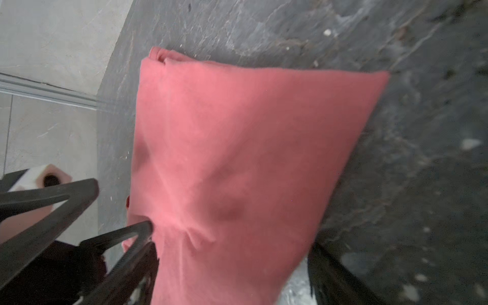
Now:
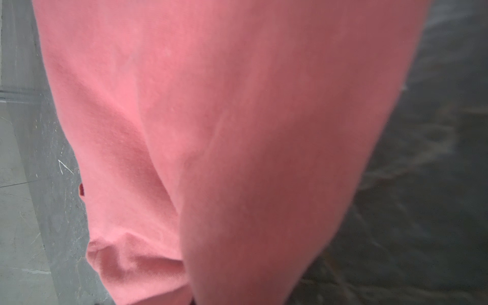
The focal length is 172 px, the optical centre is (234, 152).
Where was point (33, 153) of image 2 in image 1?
[112, 175]
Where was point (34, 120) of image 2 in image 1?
[124, 149]
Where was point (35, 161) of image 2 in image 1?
[112, 184]
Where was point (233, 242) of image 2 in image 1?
moved
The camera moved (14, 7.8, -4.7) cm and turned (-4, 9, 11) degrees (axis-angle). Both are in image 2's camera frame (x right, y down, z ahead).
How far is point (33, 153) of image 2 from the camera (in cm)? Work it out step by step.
In image 1: (112, 175)
Lens distortion: small
Without the rotation = (112, 175) rotated by (4, -9, -11) degrees = (75, 194)
Parallax in x = 75 - 33 = 42 px
Pixels from centre = 75 - 234 = -159 px
Depth = (focal length × move right - pixels from centre × move ahead) / parallax = (172 × 14 - (-159) × (-4.7)) / 42 = (2408 - 747.3) / 42 = 1660.7 / 42 = 39.5 cm
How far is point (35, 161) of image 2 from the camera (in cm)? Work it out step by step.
In image 1: (112, 184)
Lens distortion: small
Without the rotation = (112, 184) rotated by (4, -9, -11) degrees = (77, 203)
Parallax in x = 77 - 35 = 42 px
Pixels from centre = 77 - 234 = -157 px
Depth = (focal length × move right - pixels from centre × move ahead) / parallax = (172 × 14 - (-157) × (-4.7)) / 42 = (2408 - 737.9) / 42 = 1670.1 / 42 = 39.8 cm
